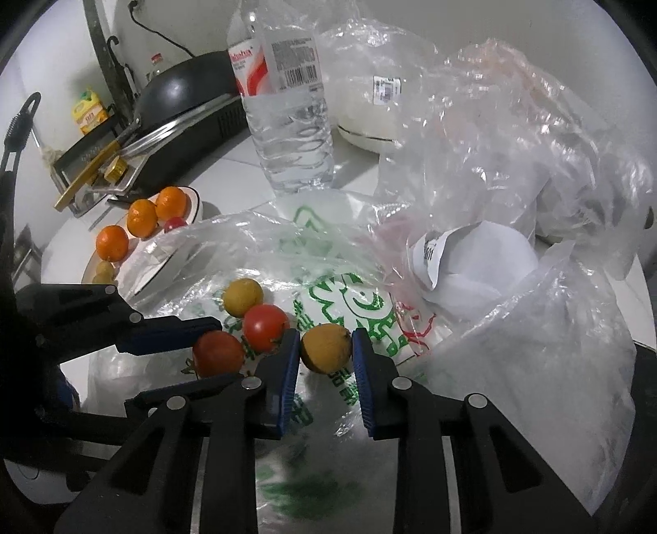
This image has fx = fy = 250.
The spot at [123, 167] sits 244 millimeters from the camera.
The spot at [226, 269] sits 176 millimeters from the camera.
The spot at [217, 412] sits 62 millimeters from the camera.
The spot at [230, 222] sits 163 millimeters from the camera.
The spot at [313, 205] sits 162 millimeters from the camera.
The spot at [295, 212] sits 168 millimeters from the camera.
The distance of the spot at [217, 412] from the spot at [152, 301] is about 131 millimeters.
